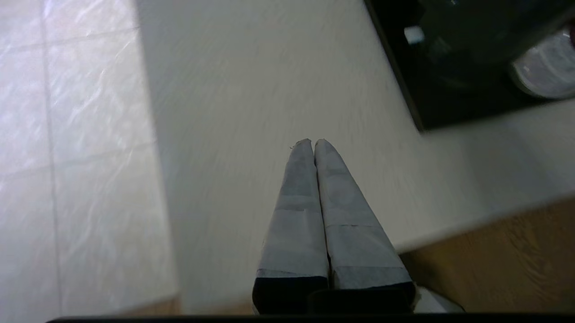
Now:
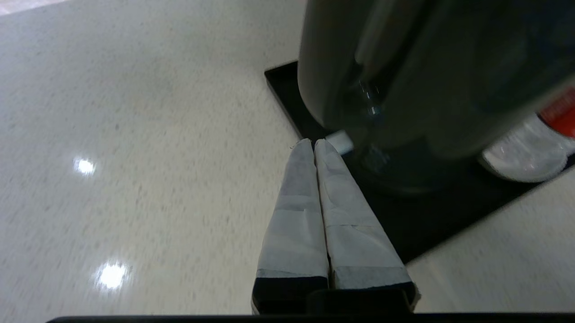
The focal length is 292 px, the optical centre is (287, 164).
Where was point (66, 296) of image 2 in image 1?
[209, 100]
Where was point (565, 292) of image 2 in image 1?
[542, 174]
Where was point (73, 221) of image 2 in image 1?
[212, 56]
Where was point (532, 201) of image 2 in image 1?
[542, 115]
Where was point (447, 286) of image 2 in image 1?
[462, 152]
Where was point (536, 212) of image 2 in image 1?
[542, 123]
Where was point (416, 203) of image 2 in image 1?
[455, 95]
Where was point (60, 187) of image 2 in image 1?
[203, 31]
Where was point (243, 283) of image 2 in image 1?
[324, 118]
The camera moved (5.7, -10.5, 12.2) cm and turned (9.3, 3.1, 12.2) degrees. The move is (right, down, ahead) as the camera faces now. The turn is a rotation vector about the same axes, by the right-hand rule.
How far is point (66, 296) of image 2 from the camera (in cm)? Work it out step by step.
Match in image 1: (209, 100)
Lens distortion: small
Corrected for the turn = (209, 100) rotated by (-9.3, -3.1, -12.2) degrees = (187, 167)
Disparity in y = 167 − 296 = -129 px
Pixels from centre = 167 − 164 = 3 px
Depth = (focal length × move down − pixels from centre × move ahead) / disparity = (292 × (-10.5) − 3 × 12.2) / (-129) = (-3066 − 36.6) / (-129) = -3102.6 / (-129) = 24.1 cm
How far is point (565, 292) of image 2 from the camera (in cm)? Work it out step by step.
Match in image 1: (542, 174)
Lens distortion: small
Corrected for the turn = (542, 174) rotated by (-9.3, -3.1, -12.2) degrees = (518, 169)
Disparity in y = 169 − 292 = -123 px
Pixels from centre = 169 − 164 = 5 px
Depth = (focal length × move down − pixels from centre × move ahead) / disparity = (292 × (-10.5) − 5 × 12.2) / (-123) = (-3066 − 61) / (-123) = -3127 / (-123) = 25.4 cm
